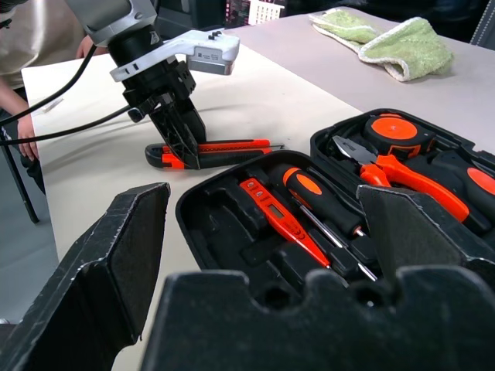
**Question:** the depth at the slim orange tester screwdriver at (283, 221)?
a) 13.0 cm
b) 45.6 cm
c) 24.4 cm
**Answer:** c

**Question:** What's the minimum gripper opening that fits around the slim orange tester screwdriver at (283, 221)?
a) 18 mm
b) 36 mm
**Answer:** a

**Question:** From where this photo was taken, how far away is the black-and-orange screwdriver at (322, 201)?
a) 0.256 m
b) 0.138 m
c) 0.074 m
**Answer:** a

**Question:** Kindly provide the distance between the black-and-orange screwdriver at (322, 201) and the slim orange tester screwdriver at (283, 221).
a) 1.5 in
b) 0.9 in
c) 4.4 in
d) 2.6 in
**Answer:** a

